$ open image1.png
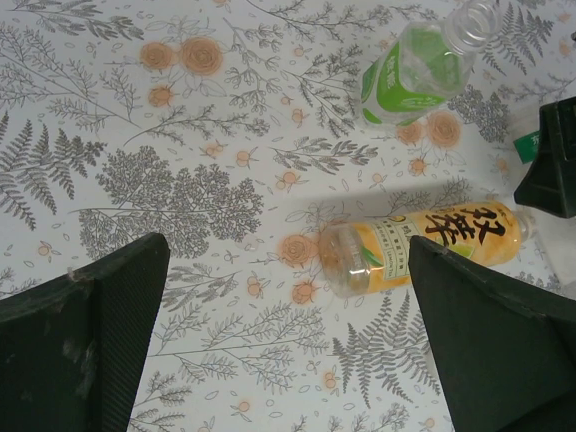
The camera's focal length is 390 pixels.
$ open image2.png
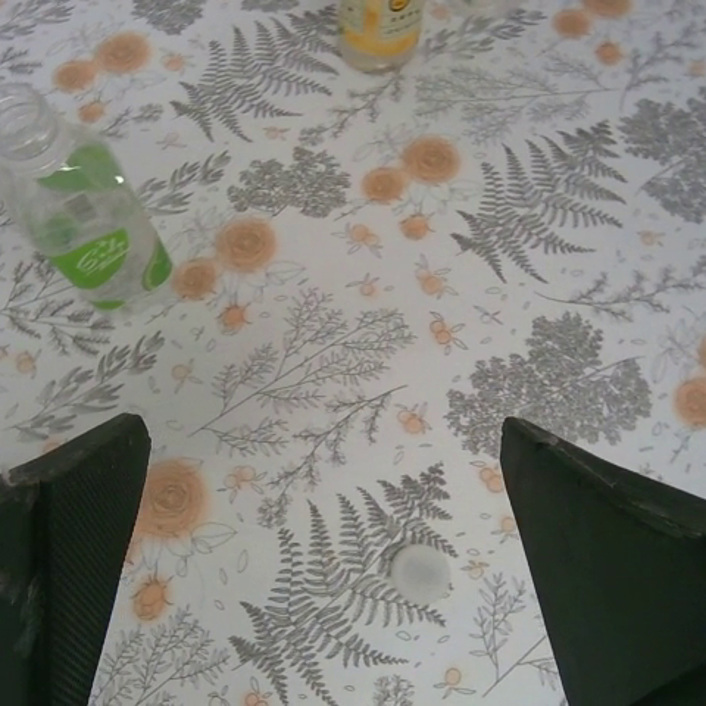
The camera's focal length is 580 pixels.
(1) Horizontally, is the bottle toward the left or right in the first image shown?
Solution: Right
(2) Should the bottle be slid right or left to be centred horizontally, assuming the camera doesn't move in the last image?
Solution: Right
